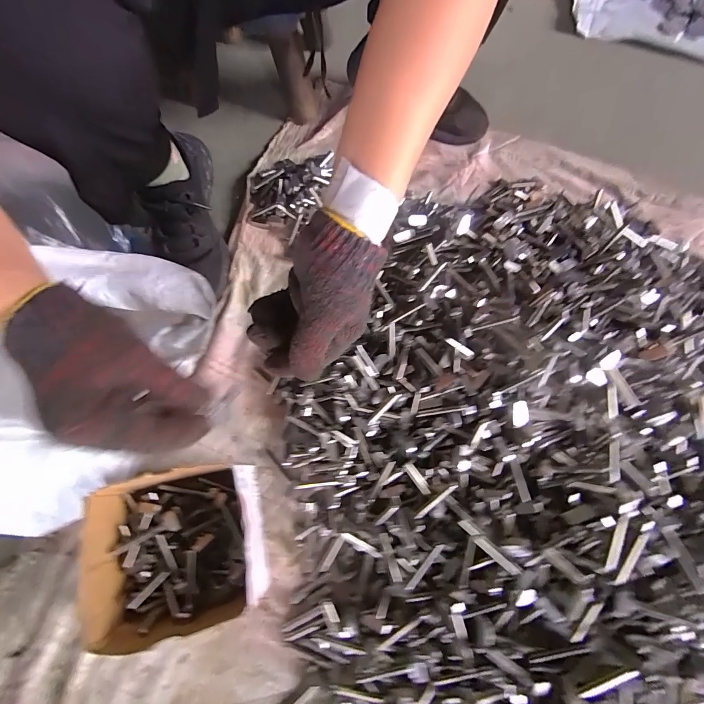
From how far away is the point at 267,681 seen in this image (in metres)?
0.361

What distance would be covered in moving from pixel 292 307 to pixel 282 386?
0.562ft

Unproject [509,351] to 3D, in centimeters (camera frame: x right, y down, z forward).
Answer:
(17.4, -0.1, 39.3)

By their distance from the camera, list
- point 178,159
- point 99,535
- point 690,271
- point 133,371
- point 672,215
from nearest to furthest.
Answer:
point 133,371
point 99,535
point 178,159
point 690,271
point 672,215

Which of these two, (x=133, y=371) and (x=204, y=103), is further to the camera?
(x=204, y=103)

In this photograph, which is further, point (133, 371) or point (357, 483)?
point (357, 483)

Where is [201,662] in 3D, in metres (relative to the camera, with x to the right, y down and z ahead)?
(-0.159, 0.327, 0.375)

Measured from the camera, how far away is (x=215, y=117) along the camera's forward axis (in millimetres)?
556

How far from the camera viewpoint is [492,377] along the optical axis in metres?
0.397

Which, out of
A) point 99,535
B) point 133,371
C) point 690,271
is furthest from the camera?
point 690,271

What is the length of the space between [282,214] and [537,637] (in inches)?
23.13

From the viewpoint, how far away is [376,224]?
25.2 centimetres

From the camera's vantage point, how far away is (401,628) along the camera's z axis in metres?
0.348

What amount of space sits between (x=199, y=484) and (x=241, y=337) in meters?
0.189

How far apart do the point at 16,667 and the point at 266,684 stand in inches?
10.05

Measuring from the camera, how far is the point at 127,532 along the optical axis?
0.371m

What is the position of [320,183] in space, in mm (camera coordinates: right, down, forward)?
(-44, -242, 510)

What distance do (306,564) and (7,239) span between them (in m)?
0.391

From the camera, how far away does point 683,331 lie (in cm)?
39.9

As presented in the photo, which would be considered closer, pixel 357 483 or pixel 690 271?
pixel 357 483

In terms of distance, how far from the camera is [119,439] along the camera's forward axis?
0.659 feet

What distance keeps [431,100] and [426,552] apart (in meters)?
0.397

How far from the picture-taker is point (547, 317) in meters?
0.413
